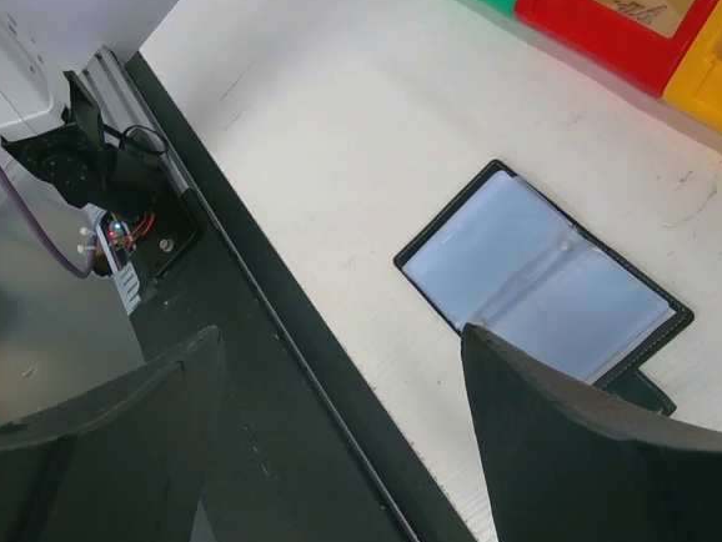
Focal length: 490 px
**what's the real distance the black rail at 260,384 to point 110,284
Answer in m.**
As the crow flies, the black rail at 260,384 to point 110,284 is 0.243m.

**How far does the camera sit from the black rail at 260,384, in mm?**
The depth of the black rail at 260,384 is 387mm.

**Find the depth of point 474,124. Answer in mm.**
From where the picture was taken, point 474,124 is about 369mm away.

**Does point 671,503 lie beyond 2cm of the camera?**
yes

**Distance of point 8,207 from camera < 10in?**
no

